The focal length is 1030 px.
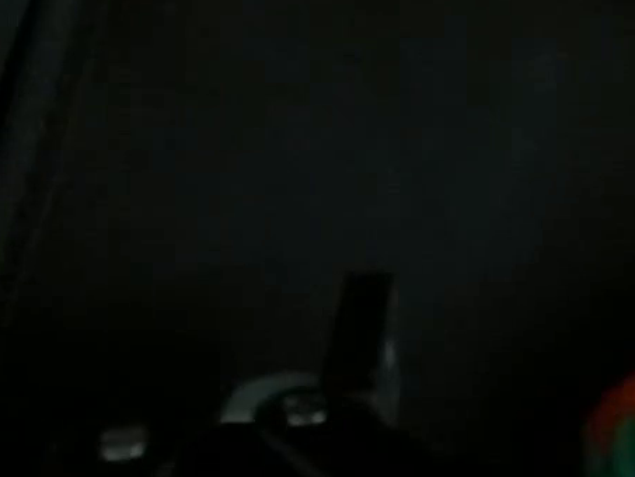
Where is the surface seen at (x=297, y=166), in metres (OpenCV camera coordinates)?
(-0.003, -0.013, 0.187)

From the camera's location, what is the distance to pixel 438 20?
0.610ft

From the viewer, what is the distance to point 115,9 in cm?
18.1

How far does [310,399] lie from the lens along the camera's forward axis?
11.9 cm

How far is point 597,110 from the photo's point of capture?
18.9 cm

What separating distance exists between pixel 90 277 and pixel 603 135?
96mm

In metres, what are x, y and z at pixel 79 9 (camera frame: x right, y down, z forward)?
(-0.039, -0.039, 0.179)

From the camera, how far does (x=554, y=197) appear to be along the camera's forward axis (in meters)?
0.190

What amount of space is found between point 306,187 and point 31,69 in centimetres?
4.9

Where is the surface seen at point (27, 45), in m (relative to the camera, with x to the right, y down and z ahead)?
(-0.046, -0.031, 0.175)

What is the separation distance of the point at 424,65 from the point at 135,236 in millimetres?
59

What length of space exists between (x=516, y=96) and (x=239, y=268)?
0.060 m

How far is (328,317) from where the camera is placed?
0.190 meters

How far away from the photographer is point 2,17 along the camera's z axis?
15.6cm

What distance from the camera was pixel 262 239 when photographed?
0.615 feet

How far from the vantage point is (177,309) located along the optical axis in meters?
0.187
